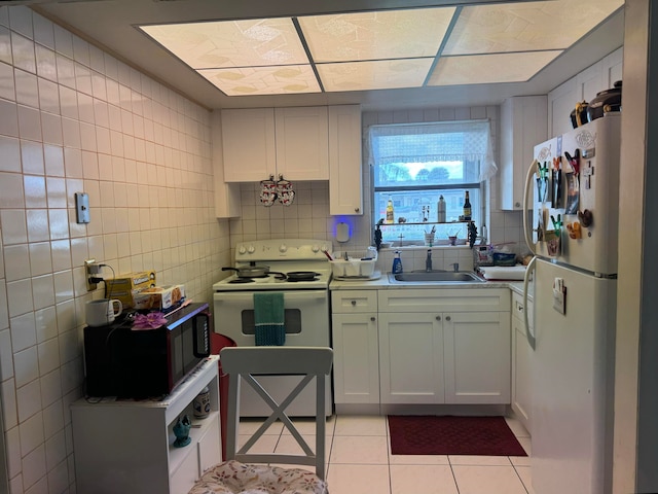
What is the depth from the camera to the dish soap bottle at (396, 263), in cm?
343.8
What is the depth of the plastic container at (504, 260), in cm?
327.7
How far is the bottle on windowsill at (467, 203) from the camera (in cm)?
347.1
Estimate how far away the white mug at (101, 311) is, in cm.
164.8
